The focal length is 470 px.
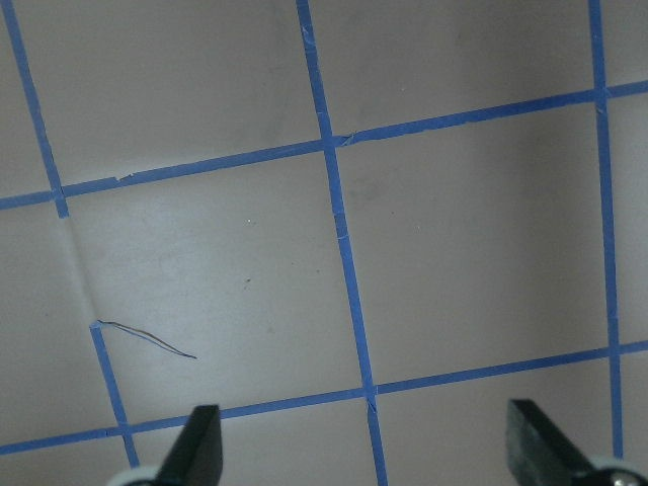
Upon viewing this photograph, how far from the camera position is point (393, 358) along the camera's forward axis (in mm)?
454

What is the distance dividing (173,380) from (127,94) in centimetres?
26.7

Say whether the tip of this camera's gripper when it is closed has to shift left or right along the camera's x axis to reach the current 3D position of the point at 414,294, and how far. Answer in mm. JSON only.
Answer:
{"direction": "right", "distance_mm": 71}

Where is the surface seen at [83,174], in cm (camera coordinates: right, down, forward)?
(-21.6, -6.1, 41.9)

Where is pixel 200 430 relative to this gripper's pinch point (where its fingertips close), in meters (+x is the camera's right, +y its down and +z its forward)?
(-0.046, -0.007, -0.033)

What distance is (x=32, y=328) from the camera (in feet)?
1.468

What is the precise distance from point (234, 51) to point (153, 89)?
77 mm

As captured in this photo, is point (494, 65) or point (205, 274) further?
point (205, 274)

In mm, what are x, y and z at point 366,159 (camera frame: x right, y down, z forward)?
(35, -74, 416)

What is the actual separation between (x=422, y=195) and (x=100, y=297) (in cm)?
31.3

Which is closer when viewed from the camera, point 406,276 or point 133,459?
point 406,276

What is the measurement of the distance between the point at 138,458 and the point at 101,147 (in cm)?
30.8

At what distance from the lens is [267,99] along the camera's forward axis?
1.333 ft

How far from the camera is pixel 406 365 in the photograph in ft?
1.493

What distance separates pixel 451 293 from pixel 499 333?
0.206 ft

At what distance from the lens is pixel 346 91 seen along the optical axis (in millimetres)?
405

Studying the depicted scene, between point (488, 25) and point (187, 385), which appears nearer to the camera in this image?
point (488, 25)

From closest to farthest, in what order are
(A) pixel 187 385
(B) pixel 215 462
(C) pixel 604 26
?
(B) pixel 215 462 → (C) pixel 604 26 → (A) pixel 187 385

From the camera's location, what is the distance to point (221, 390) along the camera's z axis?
0.460 meters

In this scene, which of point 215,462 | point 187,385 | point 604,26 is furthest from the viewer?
point 187,385

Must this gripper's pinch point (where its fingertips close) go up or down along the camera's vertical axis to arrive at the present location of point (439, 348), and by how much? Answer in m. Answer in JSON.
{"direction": "down", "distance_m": 0.044}

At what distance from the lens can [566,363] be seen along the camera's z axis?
0.454 meters

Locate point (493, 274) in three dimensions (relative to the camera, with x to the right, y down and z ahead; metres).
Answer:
(0.155, 0.030, 0.437)

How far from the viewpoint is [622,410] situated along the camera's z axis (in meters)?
0.464

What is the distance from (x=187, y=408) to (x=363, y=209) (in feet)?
0.856

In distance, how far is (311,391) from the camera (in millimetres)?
460

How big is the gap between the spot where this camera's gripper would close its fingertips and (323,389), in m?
0.312
